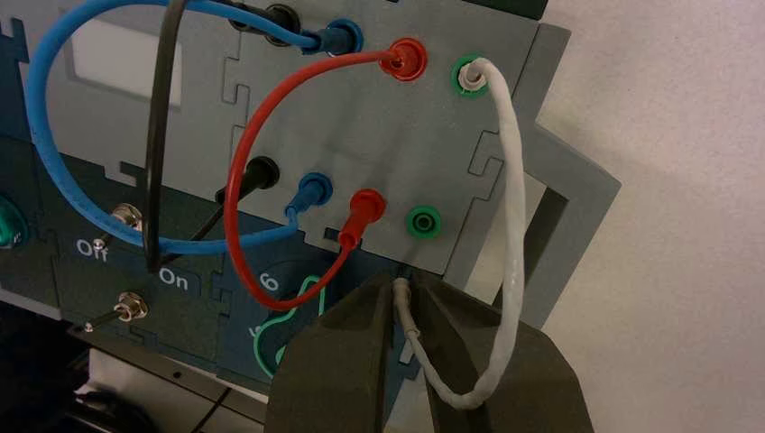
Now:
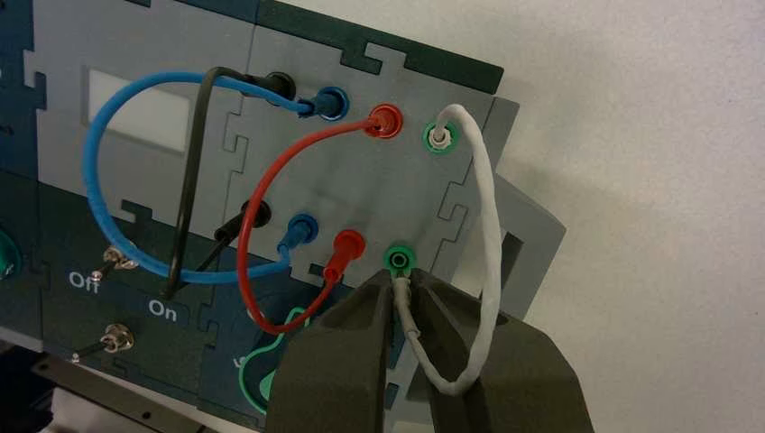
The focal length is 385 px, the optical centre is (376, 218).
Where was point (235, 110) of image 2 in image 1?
[233, 54]
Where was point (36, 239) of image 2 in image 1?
[39, 206]
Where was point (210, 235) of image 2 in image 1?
[212, 199]
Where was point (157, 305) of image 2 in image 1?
[167, 273]
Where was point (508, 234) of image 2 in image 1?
[550, 191]
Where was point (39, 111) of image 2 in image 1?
[21, 64]
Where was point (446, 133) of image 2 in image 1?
[481, 70]
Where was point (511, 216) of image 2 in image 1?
[554, 172]
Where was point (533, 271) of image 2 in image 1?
[578, 232]
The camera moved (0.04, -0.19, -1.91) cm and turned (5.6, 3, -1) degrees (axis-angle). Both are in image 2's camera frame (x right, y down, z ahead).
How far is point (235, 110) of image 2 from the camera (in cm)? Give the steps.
Match in image 1: (233, 54)
Lens distortion: small
With the camera's turn undone = (233, 54) rotated by (-5.6, -3, 1) degrees = (218, 91)
Disparity in y = 91 - 110 = -19 px
Pixels from centre = 91 - 218 = -127 px
Depth = (focal length × move down - pixels from centre × move ahead) / disparity = (385 × (-0.19) - (-127) × (-1.91)) / (-19) = (-73.15 - 242.57) / (-19) = -315.72 / (-19) = 16.6 cm
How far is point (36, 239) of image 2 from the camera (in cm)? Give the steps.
Match in image 1: (39, 206)
Lens distortion: small
With the camera's turn undone = (39, 206) rotated by (-5.6, -3, 1) degrees = (1, 238)
Disparity in x = 1 - 36 = -35 px
Pixels from centre = 1 - 376 = -375 px
Depth = (focal length × move right - pixels from centre × move ahead) / disparity = (385 × 0.04 - (-375) × (-1.91)) / (-35) = (15.4 - 716.25) / (-35) = -700.85 / (-35) = 20.0 cm
